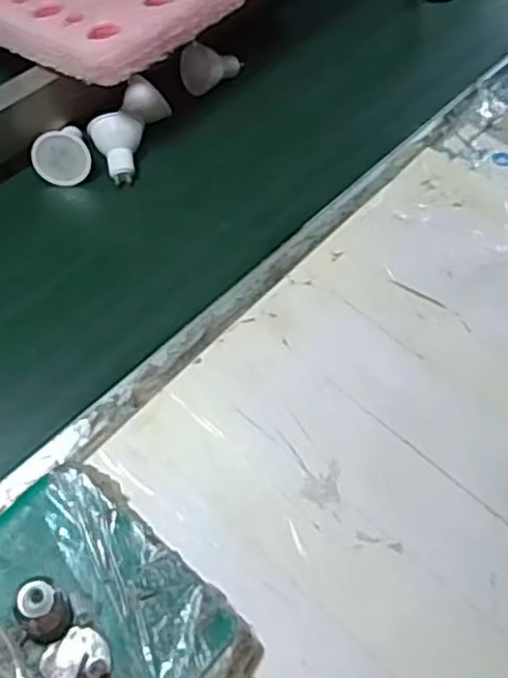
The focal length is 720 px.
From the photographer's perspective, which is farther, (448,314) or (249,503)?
(448,314)

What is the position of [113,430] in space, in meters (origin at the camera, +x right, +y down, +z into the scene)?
(-0.093, 0.059, 0.479)

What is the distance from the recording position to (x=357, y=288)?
55.0 cm

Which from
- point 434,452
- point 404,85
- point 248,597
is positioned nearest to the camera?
point 248,597

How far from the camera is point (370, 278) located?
554mm

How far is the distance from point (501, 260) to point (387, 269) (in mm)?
91

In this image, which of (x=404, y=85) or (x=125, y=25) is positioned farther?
(x=404, y=85)

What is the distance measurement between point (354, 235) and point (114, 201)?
0.658 feet

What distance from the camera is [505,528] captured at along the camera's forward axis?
45.6cm

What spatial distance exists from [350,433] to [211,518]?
0.105 meters

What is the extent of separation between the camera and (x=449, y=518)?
1.506ft

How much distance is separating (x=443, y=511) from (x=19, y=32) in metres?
0.480

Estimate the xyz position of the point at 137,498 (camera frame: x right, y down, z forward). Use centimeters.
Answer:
(-7.2, 9.6, 45.4)

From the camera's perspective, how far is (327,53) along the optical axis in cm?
71.4

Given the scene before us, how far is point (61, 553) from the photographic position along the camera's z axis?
41.5cm

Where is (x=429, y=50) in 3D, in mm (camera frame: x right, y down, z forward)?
(180, -296, 723)

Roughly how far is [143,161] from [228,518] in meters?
0.317

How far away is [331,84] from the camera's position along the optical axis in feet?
2.229

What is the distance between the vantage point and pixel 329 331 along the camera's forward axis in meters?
0.526

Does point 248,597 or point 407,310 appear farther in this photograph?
point 407,310

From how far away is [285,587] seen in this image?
433 millimetres

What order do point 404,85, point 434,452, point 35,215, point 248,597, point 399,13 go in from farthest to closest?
point 399,13 > point 404,85 > point 35,215 > point 434,452 > point 248,597

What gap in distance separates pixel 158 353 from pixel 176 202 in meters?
0.149
